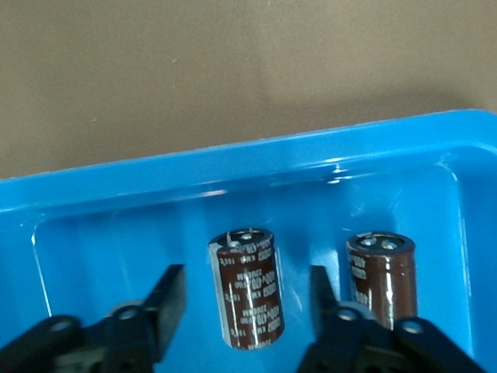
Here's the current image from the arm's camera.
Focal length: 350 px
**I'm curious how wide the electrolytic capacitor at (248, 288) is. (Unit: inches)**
1.1 in

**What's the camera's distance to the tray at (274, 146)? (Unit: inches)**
5.4 in

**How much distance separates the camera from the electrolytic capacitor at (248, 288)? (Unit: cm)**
14.5 cm

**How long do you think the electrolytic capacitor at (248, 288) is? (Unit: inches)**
2.1 in

